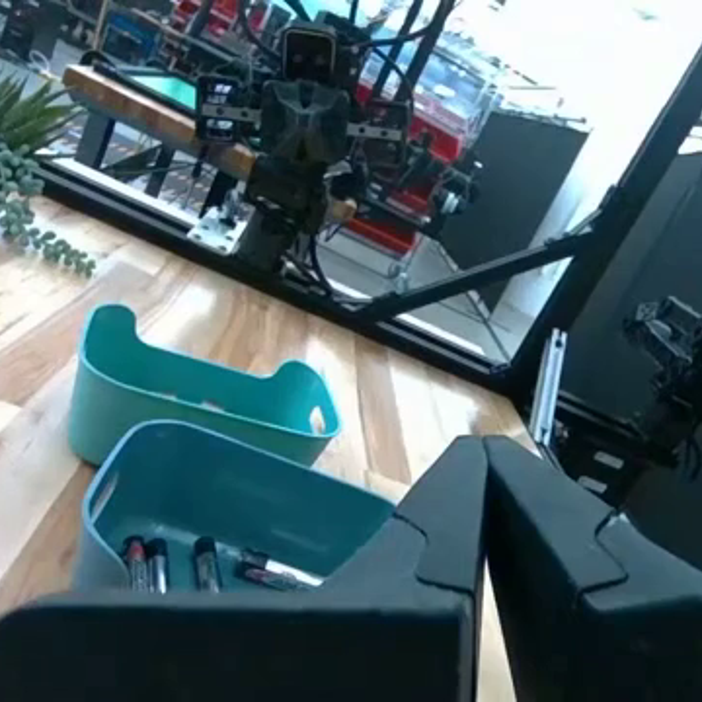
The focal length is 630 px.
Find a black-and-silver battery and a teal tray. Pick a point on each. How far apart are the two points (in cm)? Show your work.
Black-and-silver battery: pixel (156, 546), depth ≈ 30.8 cm
Teal tray: pixel (164, 377), depth ≈ 42.2 cm
Difference across the image ≈ 9.1 cm
Depth difference = 42.2 − 30.8 = 11.4 cm
Straight-line distance = √(difference across the image² + depth difference²) = √(9.1² + 11.4²) = 14.6 cm
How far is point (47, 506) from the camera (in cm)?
31.0
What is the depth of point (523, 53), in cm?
391.8
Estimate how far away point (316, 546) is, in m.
0.353
